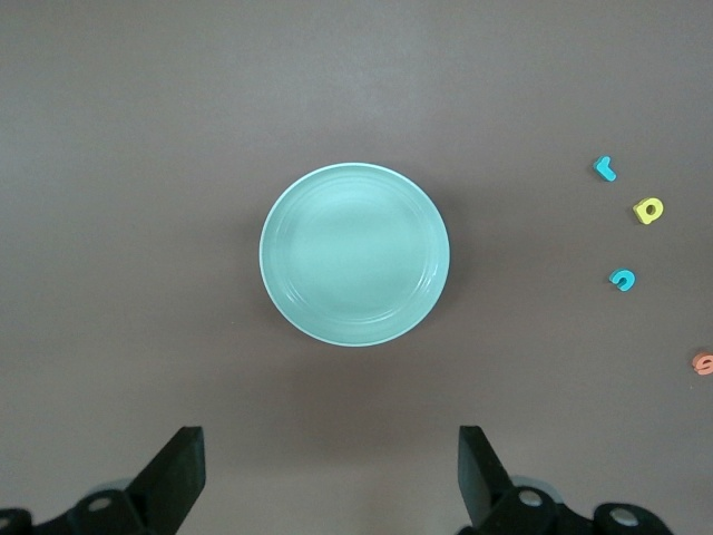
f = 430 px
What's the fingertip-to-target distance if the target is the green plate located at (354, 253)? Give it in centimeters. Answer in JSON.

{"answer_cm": 31.2}

